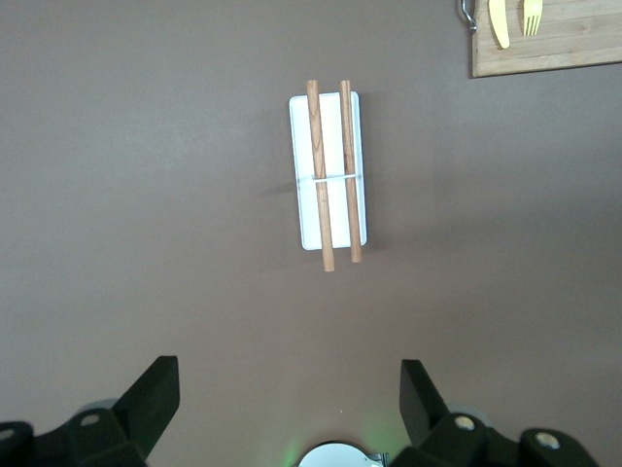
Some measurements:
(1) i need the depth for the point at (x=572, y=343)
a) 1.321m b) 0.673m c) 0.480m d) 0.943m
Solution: b
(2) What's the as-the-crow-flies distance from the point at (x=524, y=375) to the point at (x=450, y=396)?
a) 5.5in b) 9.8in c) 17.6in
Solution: a
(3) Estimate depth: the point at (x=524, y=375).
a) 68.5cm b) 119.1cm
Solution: a
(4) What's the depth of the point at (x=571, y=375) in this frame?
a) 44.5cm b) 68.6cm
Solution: b
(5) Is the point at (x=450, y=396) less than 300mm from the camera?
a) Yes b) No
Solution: b
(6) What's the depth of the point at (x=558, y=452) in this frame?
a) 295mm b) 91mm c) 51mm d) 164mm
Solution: b
